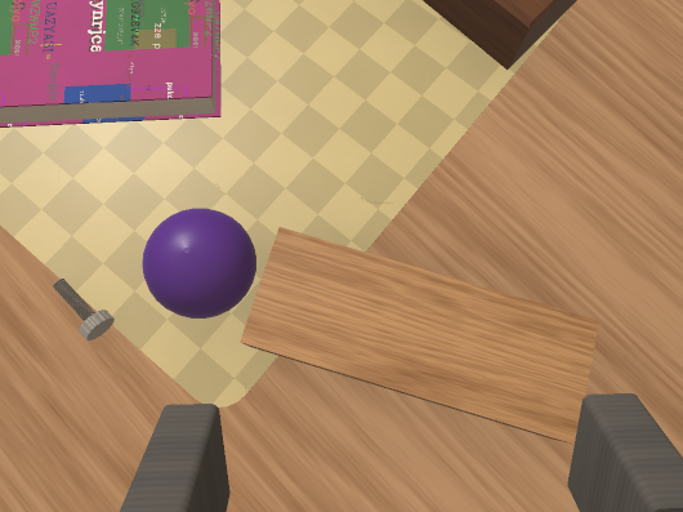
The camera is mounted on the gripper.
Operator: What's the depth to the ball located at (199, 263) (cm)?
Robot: 19.0 centimetres.
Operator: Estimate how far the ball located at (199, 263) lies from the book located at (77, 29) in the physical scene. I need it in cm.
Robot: 12.0 centimetres.
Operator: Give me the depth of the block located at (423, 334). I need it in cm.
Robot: 20.1 centimetres.
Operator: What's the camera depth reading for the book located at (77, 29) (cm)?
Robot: 23.3 centimetres.
